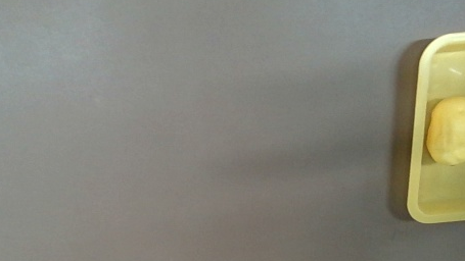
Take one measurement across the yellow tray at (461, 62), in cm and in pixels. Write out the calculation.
True span ≈ 26.2 cm
Opposite edges: (454, 34), (454, 220)
Span in pixels = 220 − 34 = 186 px
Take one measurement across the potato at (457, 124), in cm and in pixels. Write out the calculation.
True span ≈ 8.9 cm
Opposite edges: (449, 164), (463, 97)
Span in pixels = √((463 − 449)² + (164 − 97)²) = 68 px
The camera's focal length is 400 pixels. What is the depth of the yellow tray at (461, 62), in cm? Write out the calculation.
Depth = focal length × true span ÷ span in pixels = 400 × 26.2 ÷ 186 = 56.3 cm
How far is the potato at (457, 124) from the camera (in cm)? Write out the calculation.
Depth = focal length × true span ÷ span in pixels = 400 × 8.9 ÷ 68 = 52.4 cm
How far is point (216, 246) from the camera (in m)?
0.61
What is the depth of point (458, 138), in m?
0.51
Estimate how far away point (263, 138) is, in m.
0.56
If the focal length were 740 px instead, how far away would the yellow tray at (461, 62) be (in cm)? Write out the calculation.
Depth = focal length × true span ÷ span in pixels = 740 × 26.2 ÷ 186 = 104.2 cm
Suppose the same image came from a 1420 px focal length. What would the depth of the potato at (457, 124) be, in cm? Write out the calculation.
Depth = focal length × true span ÷ span in pixels = 1420 × 8.9 ÷ 68 = 185.9 cm
